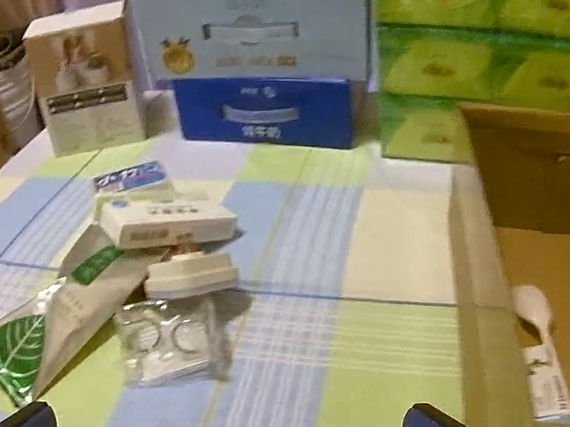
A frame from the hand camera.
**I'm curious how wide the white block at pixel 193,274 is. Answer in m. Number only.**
0.033

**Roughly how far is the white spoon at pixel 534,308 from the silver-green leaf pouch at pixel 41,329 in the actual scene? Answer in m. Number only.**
0.384

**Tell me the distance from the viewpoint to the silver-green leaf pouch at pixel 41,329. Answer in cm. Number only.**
39.6

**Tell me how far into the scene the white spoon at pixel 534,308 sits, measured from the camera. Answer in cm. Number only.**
36.1

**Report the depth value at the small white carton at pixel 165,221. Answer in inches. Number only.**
18.1

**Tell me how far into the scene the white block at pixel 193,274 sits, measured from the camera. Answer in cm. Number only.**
40.5

